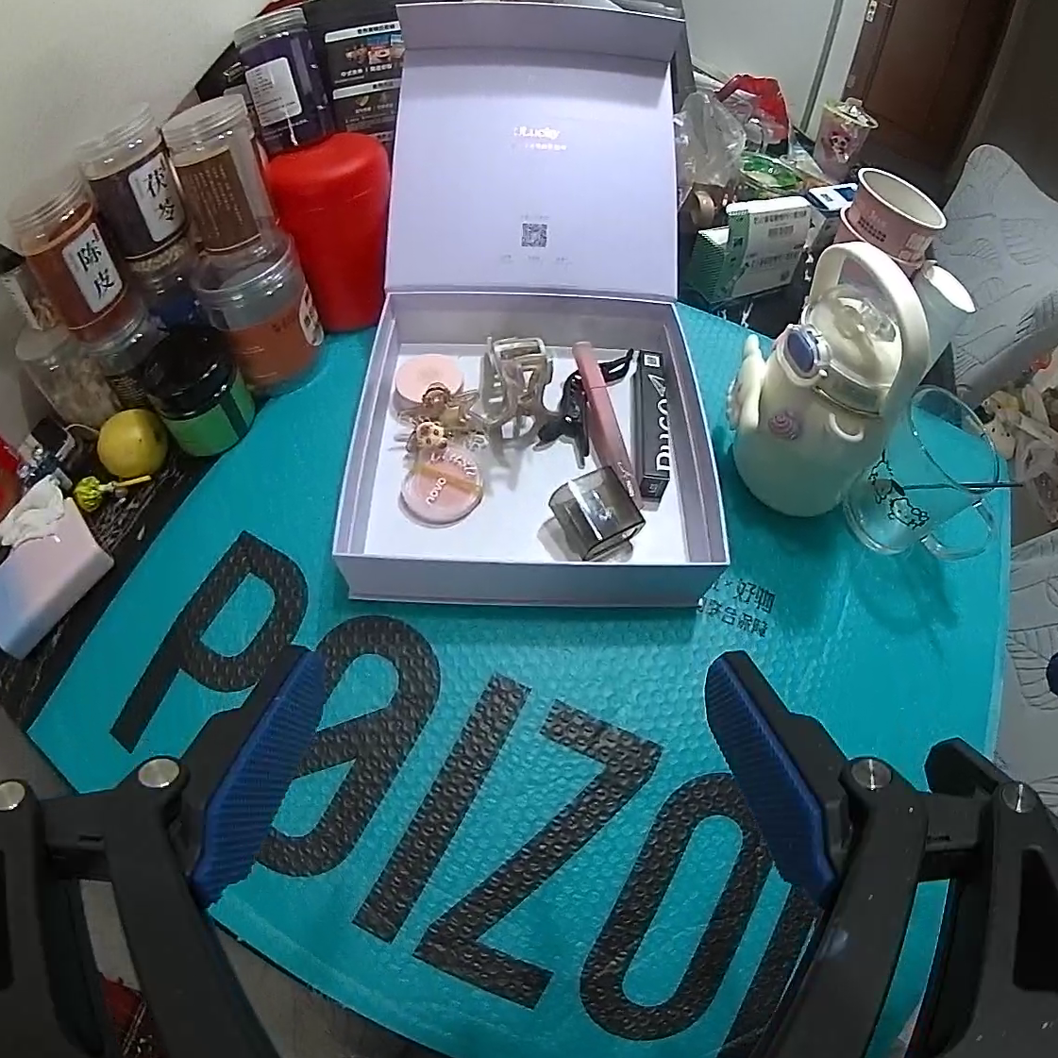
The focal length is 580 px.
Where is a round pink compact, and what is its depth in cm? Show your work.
Position in the image: (441, 491)
Opposite edges: (406, 508), (478, 469)
Size in the image = sqrt((478 - 406)**2 + (508 - 469)**2) = 82 px
Real size ~ 5.4 cm
Distance = focal length * real size / size in the image = 580 * 5.4 / 82 = 38.2 cm
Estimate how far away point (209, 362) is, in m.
0.363
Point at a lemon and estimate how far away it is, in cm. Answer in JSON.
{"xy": [131, 444], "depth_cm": 36.6}
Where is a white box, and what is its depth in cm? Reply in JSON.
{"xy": [535, 120], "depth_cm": 38.9}
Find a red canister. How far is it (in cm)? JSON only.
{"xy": [330, 188], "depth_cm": 36.2}
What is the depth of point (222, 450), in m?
0.408
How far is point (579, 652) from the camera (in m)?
0.337
